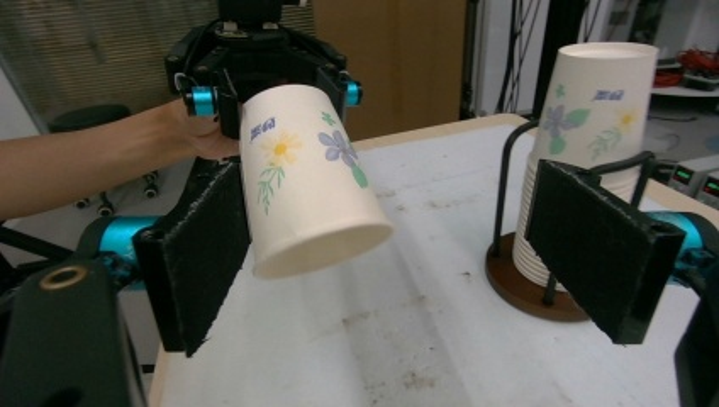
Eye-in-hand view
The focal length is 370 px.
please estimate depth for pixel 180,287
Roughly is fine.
7 centimetres or so.
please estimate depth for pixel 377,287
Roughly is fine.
33 centimetres or so.
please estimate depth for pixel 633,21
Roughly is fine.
243 centimetres or so.
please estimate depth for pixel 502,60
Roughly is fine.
206 centimetres or so.
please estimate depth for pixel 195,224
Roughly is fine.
8 centimetres or so.
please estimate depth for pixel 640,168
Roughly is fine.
24 centimetres or so.
